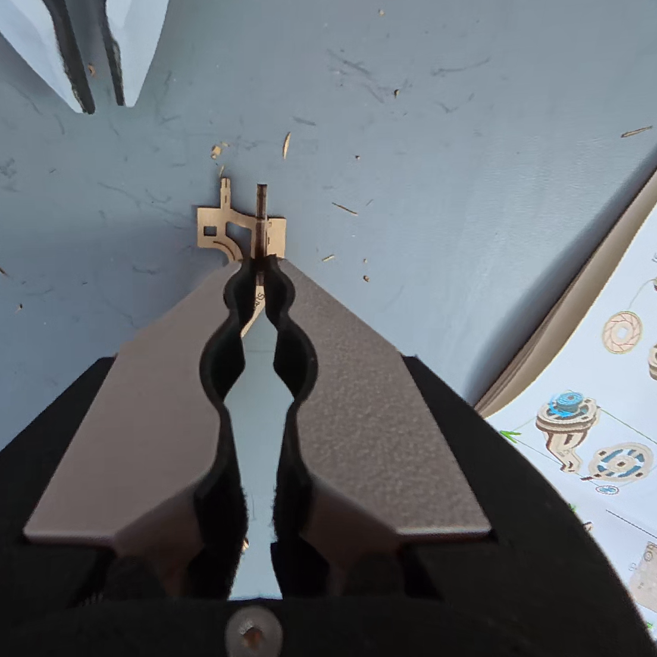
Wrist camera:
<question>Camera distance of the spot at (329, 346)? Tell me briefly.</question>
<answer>3.9 in, roughly.</answer>
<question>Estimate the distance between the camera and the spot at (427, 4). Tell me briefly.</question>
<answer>Roughly 5.7 in.</answer>
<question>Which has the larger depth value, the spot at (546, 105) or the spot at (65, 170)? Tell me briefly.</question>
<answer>It's the spot at (546, 105).</answer>
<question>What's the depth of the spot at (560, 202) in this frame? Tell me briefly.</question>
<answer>6.9 in or so.</answer>
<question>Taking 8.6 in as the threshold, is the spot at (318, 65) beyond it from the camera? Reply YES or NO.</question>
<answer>NO.</answer>
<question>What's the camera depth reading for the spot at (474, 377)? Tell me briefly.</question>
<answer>I'd estimate 7.6 in.</answer>
